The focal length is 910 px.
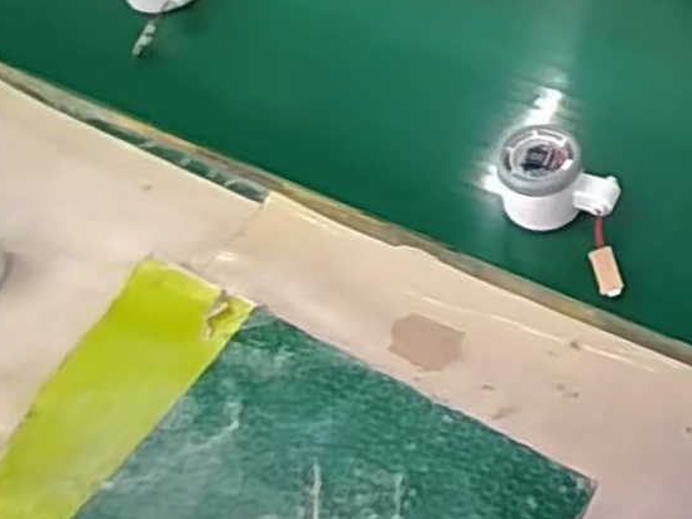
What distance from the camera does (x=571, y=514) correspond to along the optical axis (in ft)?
1.632

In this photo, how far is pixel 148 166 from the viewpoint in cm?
73.4

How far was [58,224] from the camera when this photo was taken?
72.2 cm

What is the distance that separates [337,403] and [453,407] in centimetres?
7.0

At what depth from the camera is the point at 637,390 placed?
526 millimetres

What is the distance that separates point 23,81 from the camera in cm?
83.1

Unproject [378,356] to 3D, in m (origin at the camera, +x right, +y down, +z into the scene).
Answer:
(0.024, 0.059, 0.584)

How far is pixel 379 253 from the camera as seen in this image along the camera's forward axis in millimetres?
630

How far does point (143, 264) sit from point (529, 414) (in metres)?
0.283

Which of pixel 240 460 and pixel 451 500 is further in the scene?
pixel 240 460

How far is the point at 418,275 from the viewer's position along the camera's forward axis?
61.0 cm

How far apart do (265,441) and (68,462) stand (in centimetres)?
11.1

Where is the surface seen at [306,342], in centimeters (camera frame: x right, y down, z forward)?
(-1.9, 5.1, 60.5)

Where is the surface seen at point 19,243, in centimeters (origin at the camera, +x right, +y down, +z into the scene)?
(-21.4, -1.6, 72.0)

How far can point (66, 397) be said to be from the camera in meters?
0.628

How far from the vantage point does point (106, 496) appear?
0.580m

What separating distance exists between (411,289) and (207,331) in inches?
5.01

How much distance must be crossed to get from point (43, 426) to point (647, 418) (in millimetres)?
357

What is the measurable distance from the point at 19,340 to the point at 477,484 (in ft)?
1.043
